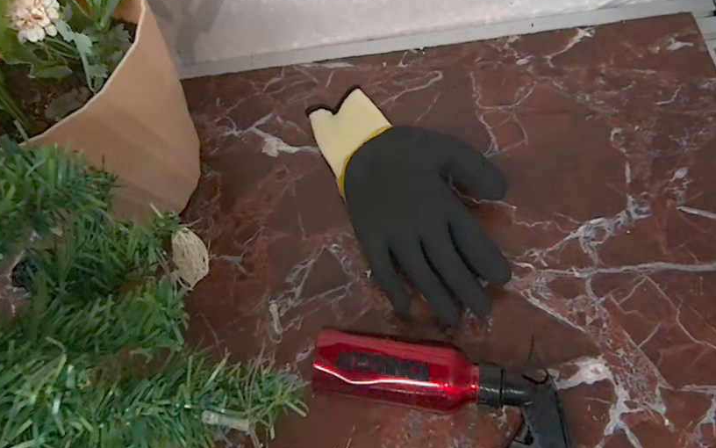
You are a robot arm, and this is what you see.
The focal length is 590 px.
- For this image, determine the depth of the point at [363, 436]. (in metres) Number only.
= 0.460
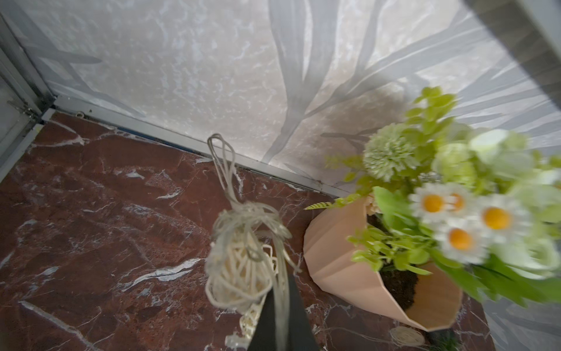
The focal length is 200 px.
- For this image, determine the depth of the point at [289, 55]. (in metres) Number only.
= 0.245
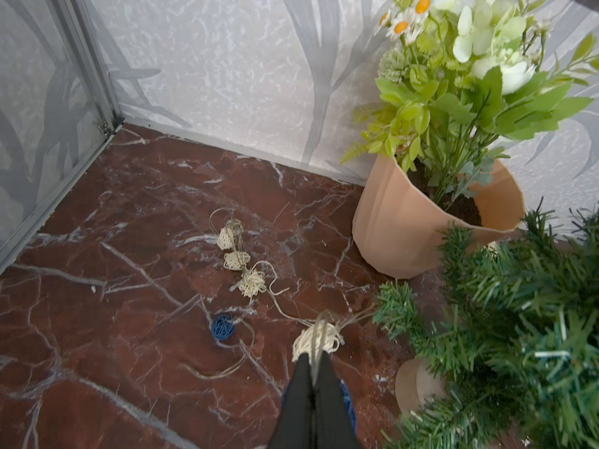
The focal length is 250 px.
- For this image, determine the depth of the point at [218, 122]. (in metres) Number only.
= 0.510
